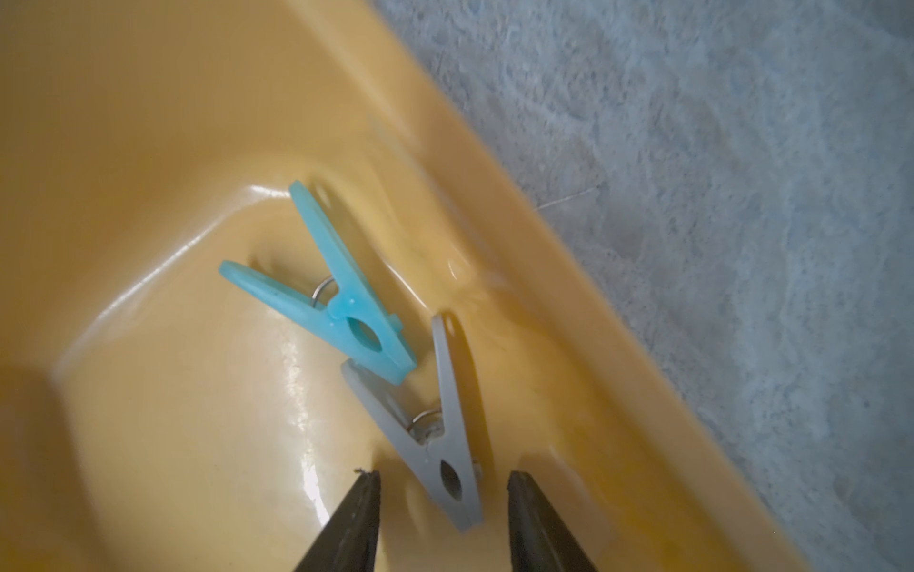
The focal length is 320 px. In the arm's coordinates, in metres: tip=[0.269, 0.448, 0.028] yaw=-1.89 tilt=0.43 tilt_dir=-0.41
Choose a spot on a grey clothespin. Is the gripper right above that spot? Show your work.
Grey clothespin: at (447, 445)
Going straight down, the gripper lands at: (446, 484)
Offset right in the picture ≈ 0.000 m
Offset up in the picture ≈ 0.013 m
Picture right, in the arm's axes = (cos(yaw), sin(yaw)) = (cos(-1.89), sin(-1.89)) = (-0.314, -0.949)
Picture up, in the arm's axes = (-sin(yaw), cos(yaw)) = (0.949, -0.314)
Move = offset right · picture right + offset up · picture up = 0.000 · (-0.314, -0.949) + 0.013 · (0.949, -0.314) = (0.012, -0.004) m
New position = tip + move = (0.269, 0.448) + (0.012, -0.004) = (0.281, 0.444) m
Distance to move = √(0.012² + (-0.004)²) = 0.013 m
Lined up (within 0.02 m)? 0.013 < 0.02, so yes
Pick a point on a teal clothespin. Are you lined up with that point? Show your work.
Teal clothespin: at (346, 306)
Going straight down, the gripper lands at: (446, 484)
Offset right in the picture ≈ -0.028 m
Offset up in the picture ≈ 0.049 m
Picture right, in the arm's axes = (cos(yaw), sin(yaw)) = (cos(-1.89), sin(-1.89)) = (-0.314, -0.949)
Picture up, in the arm's axes = (-sin(yaw), cos(yaw)) = (0.949, -0.314)
Move = offset right · picture right + offset up · picture up = -0.028 · (-0.314, -0.949) + 0.049 · (0.949, -0.314) = (0.055, 0.011) m
New position = tip + move = (0.269, 0.448) + (0.055, 0.011) = (0.324, 0.459) m
Distance to move = √(0.055² + 0.011²) = 0.056 m
Lined up (within 0.02 m)? 0.056 ≥ 0.02, so no
